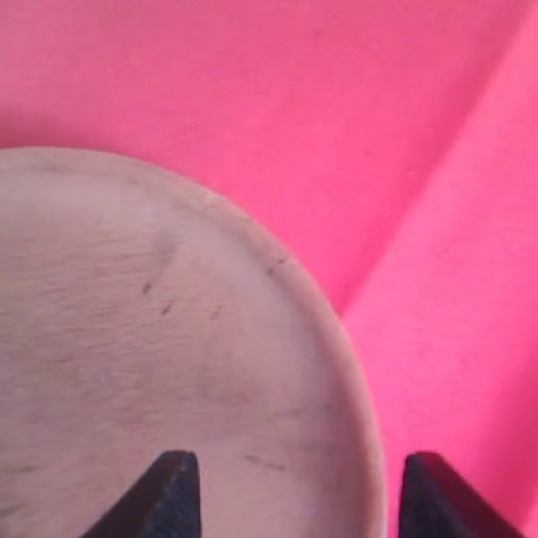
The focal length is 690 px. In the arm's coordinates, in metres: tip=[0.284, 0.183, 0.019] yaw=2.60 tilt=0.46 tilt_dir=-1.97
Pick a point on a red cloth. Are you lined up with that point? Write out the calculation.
Red cloth: at (507, 182)
Where the gripper would land: (310, 478)
Gap right in the picture ≈ 0.046 m
Gap up in the picture ≈ 0.070 m
Picture right, in the arm's axes = (cos(yaw), sin(yaw)) = (cos(2.60), sin(2.60)) = (-0.857, 0.516)
Picture up, in the arm's axes = (-sin(yaw), cos(yaw)) = (-0.516, -0.857)
Move = gap right × picture right + gap up × picture up = 0.046 × (-0.857, 0.516) + 0.070 × (-0.516, -0.857) = (-0.076, -0.036) m
Target = tip + move = (0.284, 0.183) + (-0.076, -0.036) = (0.208, 0.147) m
Length of the move = √((-0.076)² + (-0.036)²) = 0.084 m
Lined up (within 0.02 m)? 0.084 ≥ 0.02, so no
